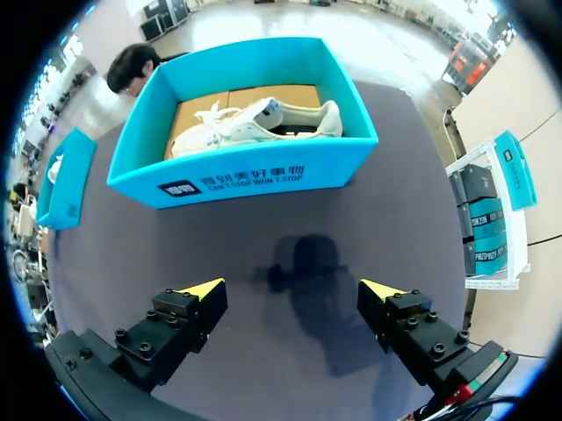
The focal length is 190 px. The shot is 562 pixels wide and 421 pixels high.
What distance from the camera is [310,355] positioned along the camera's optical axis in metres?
0.253

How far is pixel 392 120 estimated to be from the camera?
0.369 meters

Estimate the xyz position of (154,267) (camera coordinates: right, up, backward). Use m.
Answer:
(-0.265, -0.098, -0.271)

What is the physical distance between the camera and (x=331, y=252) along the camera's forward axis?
0.295m

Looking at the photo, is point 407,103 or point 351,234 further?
point 407,103

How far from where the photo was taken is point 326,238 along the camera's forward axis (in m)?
0.300

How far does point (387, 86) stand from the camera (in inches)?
15.91

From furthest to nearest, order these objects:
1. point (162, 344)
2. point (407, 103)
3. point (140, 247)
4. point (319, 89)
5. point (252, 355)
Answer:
point (407, 103) > point (319, 89) > point (140, 247) > point (252, 355) > point (162, 344)

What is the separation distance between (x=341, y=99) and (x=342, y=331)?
15.23 inches

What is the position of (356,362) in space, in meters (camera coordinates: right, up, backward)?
(0.119, -0.276, -0.251)

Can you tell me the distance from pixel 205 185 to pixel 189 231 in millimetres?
108

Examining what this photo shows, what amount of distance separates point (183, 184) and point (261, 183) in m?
0.113

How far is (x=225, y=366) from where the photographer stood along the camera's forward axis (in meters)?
0.238

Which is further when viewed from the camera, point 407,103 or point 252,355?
point 407,103

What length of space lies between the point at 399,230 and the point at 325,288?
17.5 centimetres

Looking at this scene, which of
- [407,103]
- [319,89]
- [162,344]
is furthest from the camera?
[407,103]

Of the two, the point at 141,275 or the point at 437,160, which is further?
the point at 437,160

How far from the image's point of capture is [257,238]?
29.5 cm

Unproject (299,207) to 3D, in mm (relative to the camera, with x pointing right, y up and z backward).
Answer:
(9, 14, -309)

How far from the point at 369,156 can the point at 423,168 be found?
15.1cm

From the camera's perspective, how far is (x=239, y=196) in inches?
11.74

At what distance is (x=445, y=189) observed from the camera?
338 mm

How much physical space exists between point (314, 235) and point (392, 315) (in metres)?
0.234
